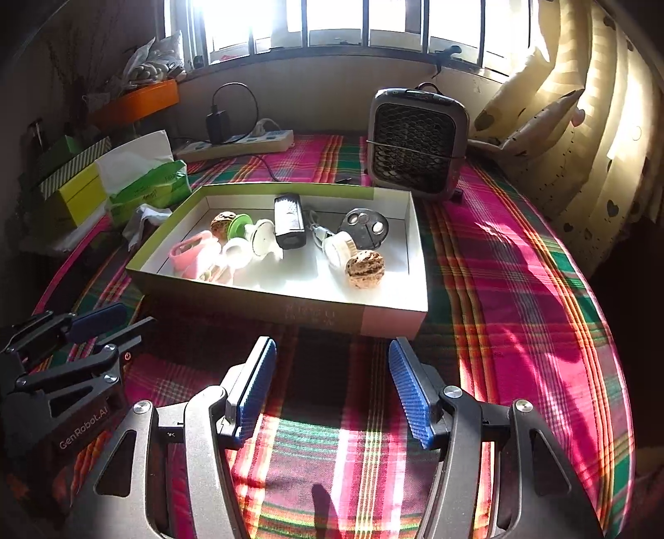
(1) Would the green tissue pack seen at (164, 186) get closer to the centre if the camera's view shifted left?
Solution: Yes
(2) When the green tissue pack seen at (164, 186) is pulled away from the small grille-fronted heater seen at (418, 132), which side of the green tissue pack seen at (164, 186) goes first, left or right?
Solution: Left
